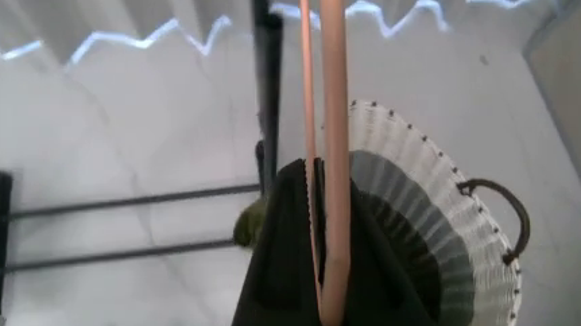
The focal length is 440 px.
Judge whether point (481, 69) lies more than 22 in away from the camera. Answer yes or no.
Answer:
yes
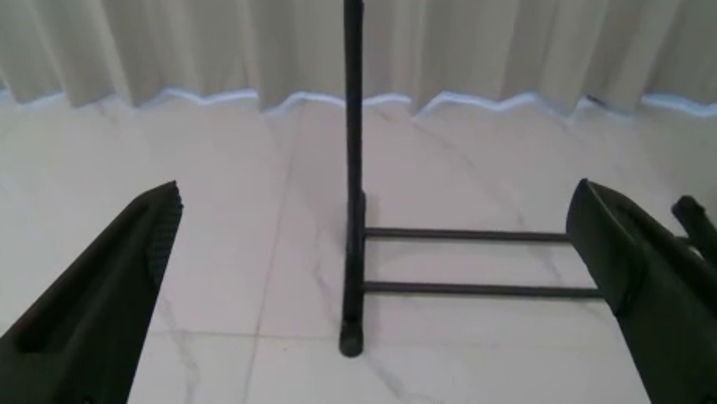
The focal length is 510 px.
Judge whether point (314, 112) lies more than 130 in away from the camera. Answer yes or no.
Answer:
no
